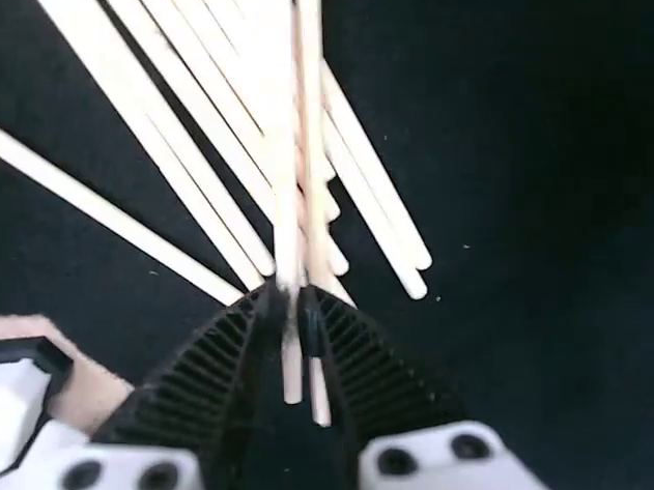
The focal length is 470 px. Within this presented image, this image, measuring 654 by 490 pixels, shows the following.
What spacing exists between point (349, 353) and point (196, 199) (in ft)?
0.195

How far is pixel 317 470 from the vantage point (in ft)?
0.590

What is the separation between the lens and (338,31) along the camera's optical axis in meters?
0.113

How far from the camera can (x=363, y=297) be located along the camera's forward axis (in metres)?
0.145

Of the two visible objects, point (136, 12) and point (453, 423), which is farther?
point (136, 12)

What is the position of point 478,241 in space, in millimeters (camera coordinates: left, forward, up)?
(-44, 139, 1)

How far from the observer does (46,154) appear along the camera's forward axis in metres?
0.122

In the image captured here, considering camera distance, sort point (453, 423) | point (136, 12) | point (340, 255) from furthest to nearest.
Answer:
point (340, 255), point (136, 12), point (453, 423)

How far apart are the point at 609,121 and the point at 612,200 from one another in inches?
0.91

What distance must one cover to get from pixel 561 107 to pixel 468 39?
0.102ft

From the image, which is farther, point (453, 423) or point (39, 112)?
point (39, 112)

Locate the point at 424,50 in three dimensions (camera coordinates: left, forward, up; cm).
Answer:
(-2.4, 11.5, 4.8)

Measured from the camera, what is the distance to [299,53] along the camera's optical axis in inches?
4.51

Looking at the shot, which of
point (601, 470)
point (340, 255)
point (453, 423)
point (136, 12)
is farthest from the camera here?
point (601, 470)

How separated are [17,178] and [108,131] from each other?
29mm

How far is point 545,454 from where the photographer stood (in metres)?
0.178

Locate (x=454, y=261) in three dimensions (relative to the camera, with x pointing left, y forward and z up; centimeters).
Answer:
(-3.8, 14.2, -0.5)

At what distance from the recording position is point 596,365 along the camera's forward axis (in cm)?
16.1

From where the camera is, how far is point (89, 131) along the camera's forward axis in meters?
0.120

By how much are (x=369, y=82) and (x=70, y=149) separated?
0.079 meters

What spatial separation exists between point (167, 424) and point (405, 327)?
0.085m

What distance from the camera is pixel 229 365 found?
100mm
